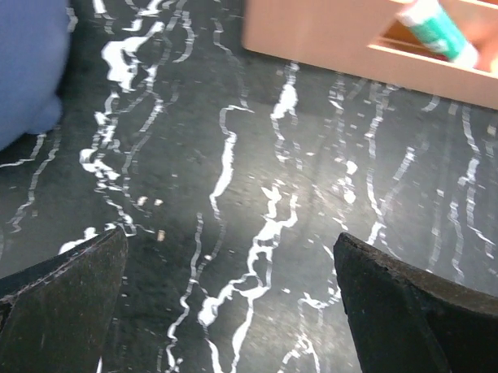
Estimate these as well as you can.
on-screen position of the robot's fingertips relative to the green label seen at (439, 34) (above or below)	below
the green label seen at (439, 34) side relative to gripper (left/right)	right
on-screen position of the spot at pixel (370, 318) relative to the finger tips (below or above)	below
